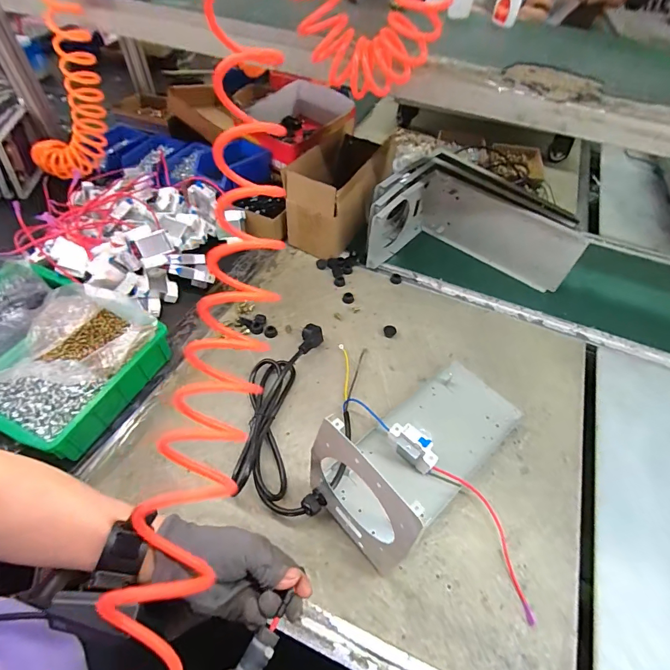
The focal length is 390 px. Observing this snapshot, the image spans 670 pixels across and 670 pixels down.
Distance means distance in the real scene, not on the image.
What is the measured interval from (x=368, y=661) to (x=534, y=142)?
53.83 inches

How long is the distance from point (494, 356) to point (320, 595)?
0.509 metres

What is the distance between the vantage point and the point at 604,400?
0.717 m

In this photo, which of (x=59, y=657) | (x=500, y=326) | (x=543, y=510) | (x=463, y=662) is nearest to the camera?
(x=59, y=657)

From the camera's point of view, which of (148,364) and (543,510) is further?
(148,364)

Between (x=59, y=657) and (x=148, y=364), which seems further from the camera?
(x=148, y=364)

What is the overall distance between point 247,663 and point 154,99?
1.290 meters

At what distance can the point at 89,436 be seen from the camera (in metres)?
0.582

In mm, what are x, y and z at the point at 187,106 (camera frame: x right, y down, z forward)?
(-403, -625, 1058)

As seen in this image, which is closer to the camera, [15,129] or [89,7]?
[89,7]

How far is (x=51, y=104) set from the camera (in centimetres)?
99.6

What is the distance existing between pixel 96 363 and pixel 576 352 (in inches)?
34.17

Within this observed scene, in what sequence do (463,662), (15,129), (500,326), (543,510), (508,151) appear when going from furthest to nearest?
1. (508,151)
2. (15,129)
3. (500,326)
4. (543,510)
5. (463,662)

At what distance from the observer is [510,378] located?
72.4 cm

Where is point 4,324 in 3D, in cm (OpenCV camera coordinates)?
(-56.2, -1.8, 65.8)

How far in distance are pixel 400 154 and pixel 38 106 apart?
913 millimetres

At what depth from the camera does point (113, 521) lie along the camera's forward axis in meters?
0.347

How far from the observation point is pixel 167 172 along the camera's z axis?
3.369 ft

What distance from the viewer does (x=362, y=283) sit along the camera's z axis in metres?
0.853

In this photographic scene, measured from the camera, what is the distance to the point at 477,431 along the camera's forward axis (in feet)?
2.080

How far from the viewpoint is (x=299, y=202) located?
805 millimetres

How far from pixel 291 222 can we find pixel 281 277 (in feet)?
0.406

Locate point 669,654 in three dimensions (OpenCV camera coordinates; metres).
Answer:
(0.430, 0.410, 0.497)
